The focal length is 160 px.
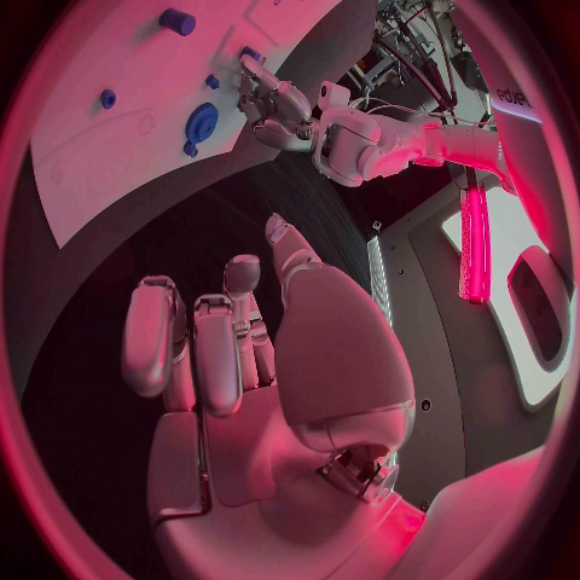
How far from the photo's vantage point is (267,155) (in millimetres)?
615

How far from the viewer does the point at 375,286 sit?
6.728ft

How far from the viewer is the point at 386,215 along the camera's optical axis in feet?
8.48

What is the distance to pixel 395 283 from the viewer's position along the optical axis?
1.79 meters

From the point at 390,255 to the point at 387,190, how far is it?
107.1 cm

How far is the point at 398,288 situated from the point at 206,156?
212.8 centimetres

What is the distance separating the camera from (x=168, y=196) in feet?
0.88

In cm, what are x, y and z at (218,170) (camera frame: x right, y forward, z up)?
(-18.8, 38.5, 26.6)

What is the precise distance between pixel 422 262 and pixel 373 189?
1475mm

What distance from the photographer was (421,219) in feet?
6.65

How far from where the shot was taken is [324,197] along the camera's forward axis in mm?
2103

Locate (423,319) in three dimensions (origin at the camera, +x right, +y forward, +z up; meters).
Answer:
(1.352, 1.248, -0.233)

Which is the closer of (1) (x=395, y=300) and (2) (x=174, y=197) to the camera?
(2) (x=174, y=197)

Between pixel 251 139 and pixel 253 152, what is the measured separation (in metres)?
0.09

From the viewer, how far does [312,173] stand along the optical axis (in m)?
2.13

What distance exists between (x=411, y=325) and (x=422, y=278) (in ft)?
1.77

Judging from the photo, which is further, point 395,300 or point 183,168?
point 395,300

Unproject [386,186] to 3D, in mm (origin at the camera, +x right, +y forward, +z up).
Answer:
(1801, 2371, 1486)

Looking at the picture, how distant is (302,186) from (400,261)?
1557 millimetres

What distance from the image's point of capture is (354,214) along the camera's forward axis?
277.1 cm
